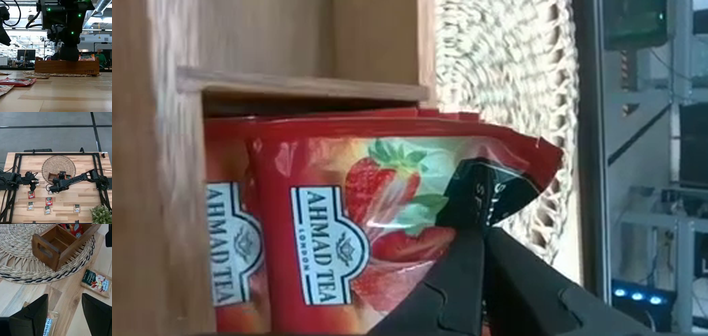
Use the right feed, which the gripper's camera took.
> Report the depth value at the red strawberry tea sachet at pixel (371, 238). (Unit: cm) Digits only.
10.7
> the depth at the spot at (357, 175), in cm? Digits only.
10.4
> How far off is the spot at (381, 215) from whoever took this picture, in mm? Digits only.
106
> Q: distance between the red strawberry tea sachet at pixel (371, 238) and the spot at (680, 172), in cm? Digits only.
436.0
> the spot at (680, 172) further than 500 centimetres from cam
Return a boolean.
False
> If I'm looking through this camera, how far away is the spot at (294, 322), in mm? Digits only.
111
